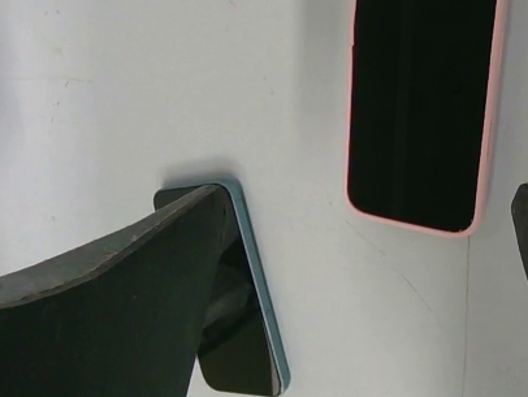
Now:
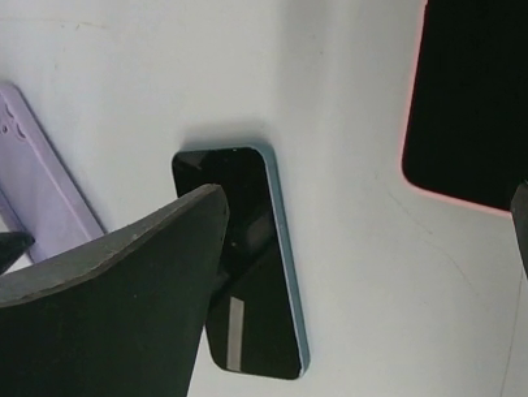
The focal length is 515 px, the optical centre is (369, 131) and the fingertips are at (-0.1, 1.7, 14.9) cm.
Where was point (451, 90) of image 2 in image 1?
[383, 120]
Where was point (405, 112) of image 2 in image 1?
[346, 141]
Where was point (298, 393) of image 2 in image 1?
out of view
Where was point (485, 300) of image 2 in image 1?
[438, 315]
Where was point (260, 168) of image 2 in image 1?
[229, 202]
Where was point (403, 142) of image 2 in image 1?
[347, 169]
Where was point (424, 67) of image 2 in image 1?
[357, 99]
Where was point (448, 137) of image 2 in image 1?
[385, 165]
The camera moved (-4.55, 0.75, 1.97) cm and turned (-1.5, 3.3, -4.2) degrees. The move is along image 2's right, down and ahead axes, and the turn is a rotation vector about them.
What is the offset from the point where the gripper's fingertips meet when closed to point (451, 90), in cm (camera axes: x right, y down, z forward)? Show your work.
Same point in image 1: (383, 120)
Lens distortion: small
Corrected for the turn = (383, 120) rotated by (1.5, -3.3, 4.2) degrees = (355, 106)
Parallax in x = 355 − 451 = -96 px
Pixels from centre = 355 − 369 = -14 px
Depth = (focal length × move right − pixels from centre × move ahead) / parallax = (515 × (-4.55) − (-14) × 1.97) / (-96) = (-2343.25 − (-27.58)) / (-96) = -2315.67 / (-96) = 24.1 cm
Right of the camera = (x − centre x) × depth / focal length = (451 − 369) × 24.1 / 515 = 3.8 cm
Down from the camera = (y − centre y) × depth / focal length = (90 − 131) × 24.1 / 515 = -1.9 cm
Offset = (right, down, depth) − fingertips = (3.8, -1.9, 24.1) − (-0.1, 1.7, 14.9) = (3.9, -3.6, 9.2) cm
Would the fingertips close on that exact spot? no
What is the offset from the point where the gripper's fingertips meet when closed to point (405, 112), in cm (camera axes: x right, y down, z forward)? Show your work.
Same point in image 1: (346, 141)
Lens distortion: small
Corrected for the turn = (346, 141) rotated by (1.5, -3.3, 4.2) degrees = (316, 125)
Parallax in x = 316 − 405 = -89 px
Pixels from centre = 316 − 369 = -53 px
Depth = (focal length × move right − pixels from centre × move ahead) / parallax = (515 × (-4.55) − (-53) × 1.97) / (-89) = (-2343.25 − (-104.41)) / (-89) = -2238.84 / (-89) = 25.2 cm
Right of the camera = (x − centre x) × depth / focal length = (405 − 369) × 25.2 / 515 = 1.8 cm
Down from the camera = (y − centre y) × depth / focal length = (112 − 131) × 25.2 / 515 = -0.9 cm
Offset = (right, down, depth) − fingertips = (1.8, -0.9, 25.2) − (-0.1, 1.7, 14.9) = (1.9, -2.6, 10.3) cm
Would the fingertips close on that exact spot? no
